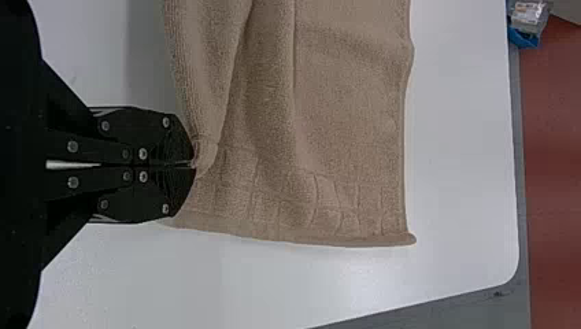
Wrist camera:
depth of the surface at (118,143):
13.1 cm.
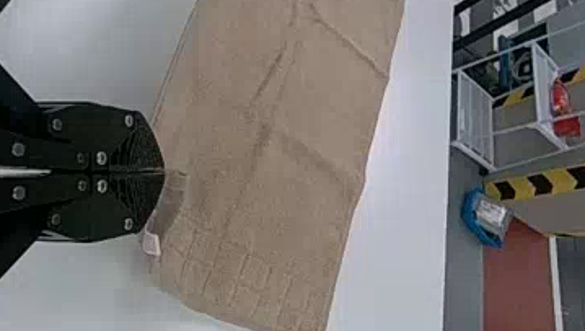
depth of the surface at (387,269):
46.5 cm.
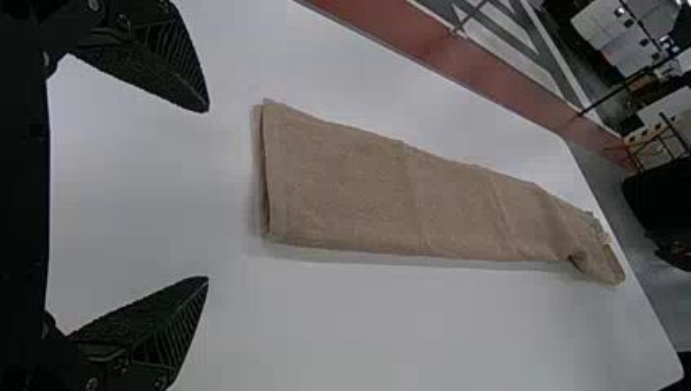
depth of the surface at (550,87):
468.1 cm.
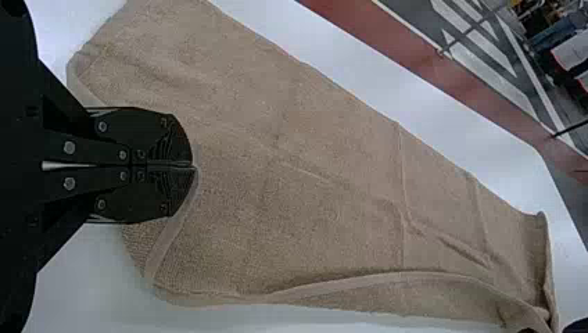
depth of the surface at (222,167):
28.3 cm.
